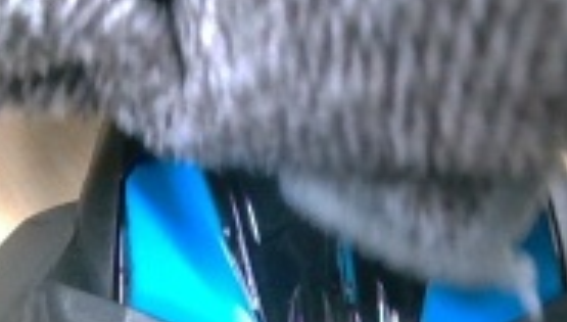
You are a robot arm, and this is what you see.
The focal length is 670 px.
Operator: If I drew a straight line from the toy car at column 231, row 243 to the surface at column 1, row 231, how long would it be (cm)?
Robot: 5.5 cm
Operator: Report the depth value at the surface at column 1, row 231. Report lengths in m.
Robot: 0.114 m
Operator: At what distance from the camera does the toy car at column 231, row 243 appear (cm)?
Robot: 7.9 cm
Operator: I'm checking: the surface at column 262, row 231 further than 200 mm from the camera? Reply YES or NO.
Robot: NO
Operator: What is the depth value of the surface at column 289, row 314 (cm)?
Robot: 7.4 cm
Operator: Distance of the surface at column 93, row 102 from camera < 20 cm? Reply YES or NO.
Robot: YES
